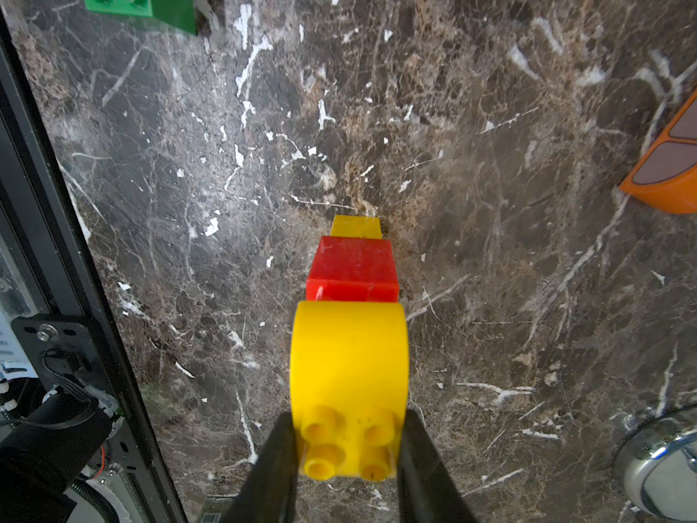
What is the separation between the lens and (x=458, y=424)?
11.53 inches

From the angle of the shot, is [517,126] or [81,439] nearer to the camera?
[517,126]

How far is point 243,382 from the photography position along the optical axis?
0.283 metres

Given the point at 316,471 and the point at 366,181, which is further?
the point at 366,181

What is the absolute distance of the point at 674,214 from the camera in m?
0.199

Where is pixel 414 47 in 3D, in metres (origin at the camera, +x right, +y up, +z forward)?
(0.038, 0.113, 0.166)

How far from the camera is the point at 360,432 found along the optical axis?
84 mm

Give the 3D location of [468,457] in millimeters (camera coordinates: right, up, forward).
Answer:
(128, -195, 314)

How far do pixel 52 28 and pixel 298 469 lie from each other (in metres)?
0.257

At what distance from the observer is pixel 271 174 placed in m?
0.199

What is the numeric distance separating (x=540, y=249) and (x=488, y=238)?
0.039m

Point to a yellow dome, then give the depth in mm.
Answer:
(350, 362), 80 mm

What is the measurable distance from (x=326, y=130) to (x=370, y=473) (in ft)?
0.556

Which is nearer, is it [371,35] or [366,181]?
[371,35]

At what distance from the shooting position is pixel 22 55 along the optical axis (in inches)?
6.93

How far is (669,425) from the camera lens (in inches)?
10.67

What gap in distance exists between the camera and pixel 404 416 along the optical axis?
0.273 feet

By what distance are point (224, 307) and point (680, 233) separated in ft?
1.126
